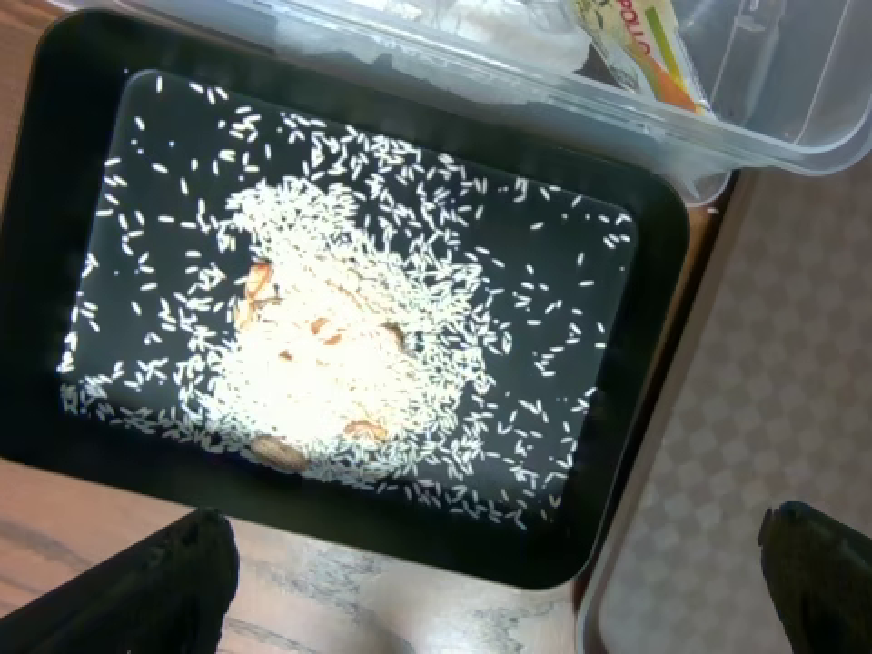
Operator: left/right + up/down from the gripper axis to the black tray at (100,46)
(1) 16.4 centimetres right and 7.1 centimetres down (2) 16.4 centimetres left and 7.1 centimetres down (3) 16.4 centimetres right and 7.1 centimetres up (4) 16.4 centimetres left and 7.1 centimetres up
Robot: 4
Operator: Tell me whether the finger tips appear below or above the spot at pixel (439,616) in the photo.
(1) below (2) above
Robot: 2
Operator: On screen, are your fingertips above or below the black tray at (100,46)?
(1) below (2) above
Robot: 1
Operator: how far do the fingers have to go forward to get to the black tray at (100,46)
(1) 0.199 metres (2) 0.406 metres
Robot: 1
